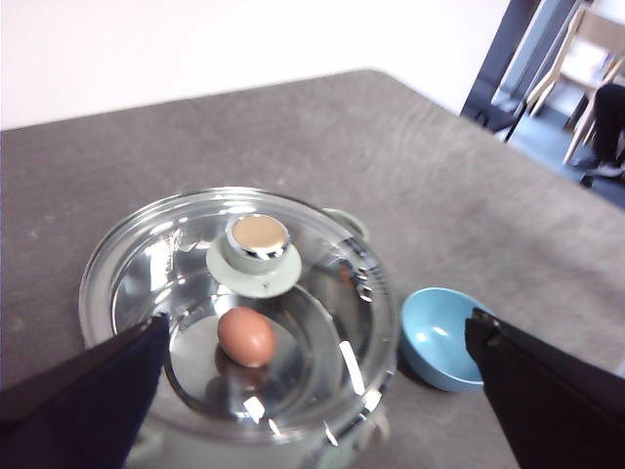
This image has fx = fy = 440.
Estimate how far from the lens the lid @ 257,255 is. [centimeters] 31.6 centimeters
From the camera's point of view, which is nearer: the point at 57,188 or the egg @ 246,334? the egg @ 246,334
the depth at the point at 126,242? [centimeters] 36.5 centimeters
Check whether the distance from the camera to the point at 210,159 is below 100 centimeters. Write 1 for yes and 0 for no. 1
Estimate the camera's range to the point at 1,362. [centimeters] 40.9 centimeters
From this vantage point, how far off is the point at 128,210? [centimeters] 58.2 centimeters
